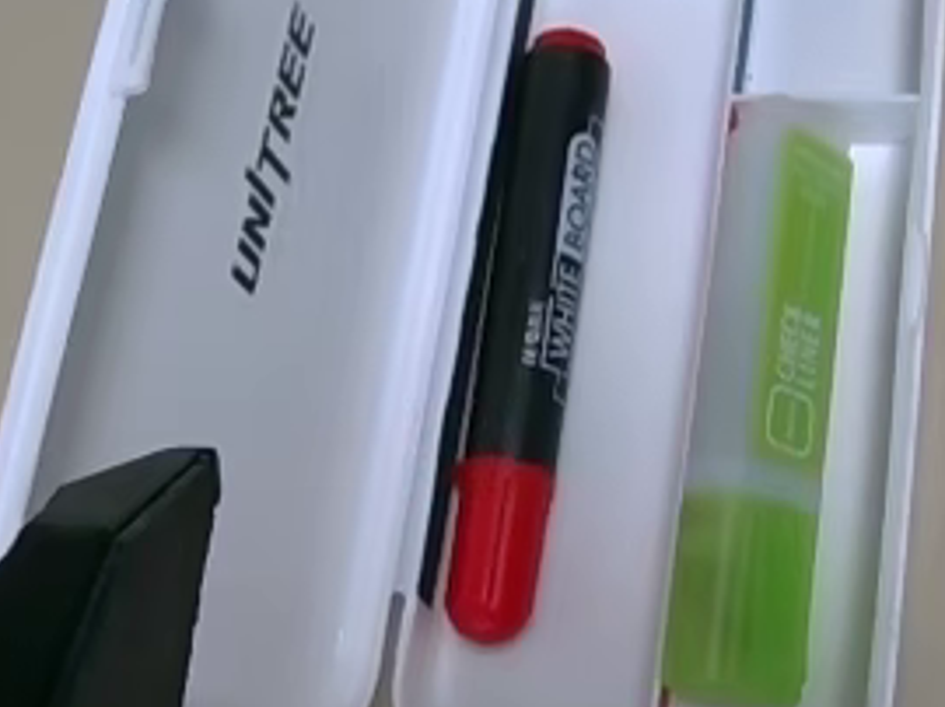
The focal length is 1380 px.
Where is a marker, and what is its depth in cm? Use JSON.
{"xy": [537, 337], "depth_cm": 26.4}
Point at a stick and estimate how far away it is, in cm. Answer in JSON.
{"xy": [768, 439], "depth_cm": 24.3}
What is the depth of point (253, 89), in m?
0.236
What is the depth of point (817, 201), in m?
0.258
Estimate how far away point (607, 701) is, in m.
0.252
